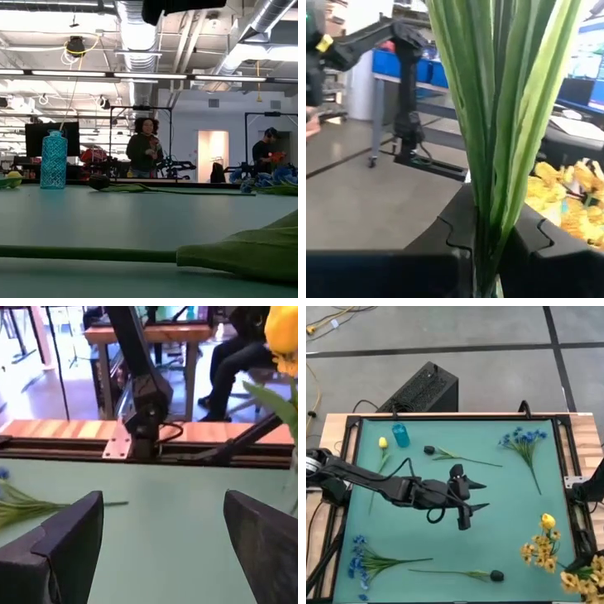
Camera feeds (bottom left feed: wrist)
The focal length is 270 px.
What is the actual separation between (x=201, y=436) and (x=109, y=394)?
1.326 metres

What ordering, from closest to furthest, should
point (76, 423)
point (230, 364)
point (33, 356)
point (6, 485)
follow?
1. point (6, 485)
2. point (76, 423)
3. point (230, 364)
4. point (33, 356)

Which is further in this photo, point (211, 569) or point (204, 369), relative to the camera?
point (204, 369)

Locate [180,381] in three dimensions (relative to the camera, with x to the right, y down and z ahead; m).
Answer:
(0.313, -0.746, 2.754)

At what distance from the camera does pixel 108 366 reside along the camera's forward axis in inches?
67.83

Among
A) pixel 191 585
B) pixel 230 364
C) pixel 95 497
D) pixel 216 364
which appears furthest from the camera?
pixel 216 364

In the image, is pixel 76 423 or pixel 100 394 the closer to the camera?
pixel 76 423

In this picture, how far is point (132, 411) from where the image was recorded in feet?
1.582

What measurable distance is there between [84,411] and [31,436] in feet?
6.285

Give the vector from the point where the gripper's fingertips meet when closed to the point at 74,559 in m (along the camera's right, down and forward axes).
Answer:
(-0.026, 0.008, -0.038)

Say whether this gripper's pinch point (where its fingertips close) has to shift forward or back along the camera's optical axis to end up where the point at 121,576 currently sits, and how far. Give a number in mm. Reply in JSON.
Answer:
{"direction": "forward", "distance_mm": 240}

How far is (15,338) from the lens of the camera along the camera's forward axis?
4074 millimetres

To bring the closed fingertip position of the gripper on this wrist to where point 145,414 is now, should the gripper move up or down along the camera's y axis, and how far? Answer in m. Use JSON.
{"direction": "up", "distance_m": 0.090}

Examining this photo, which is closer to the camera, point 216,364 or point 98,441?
point 98,441

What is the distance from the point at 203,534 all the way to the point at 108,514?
0.153 m

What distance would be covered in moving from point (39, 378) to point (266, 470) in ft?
10.885

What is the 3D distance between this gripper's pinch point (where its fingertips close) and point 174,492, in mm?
359

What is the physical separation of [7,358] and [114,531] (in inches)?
163.67

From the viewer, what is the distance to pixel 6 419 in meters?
2.463

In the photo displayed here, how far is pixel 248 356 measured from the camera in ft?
5.932

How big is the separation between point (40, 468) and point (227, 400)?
75.14 inches

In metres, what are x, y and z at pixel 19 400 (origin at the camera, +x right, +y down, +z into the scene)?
(-1.370, -0.573, 2.777)

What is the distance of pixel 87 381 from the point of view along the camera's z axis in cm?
308.2

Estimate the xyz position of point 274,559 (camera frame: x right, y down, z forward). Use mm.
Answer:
(34, 29, 74)

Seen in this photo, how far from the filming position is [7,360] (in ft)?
12.156

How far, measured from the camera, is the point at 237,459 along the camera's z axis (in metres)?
0.513

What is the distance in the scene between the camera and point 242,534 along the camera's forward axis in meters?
0.091
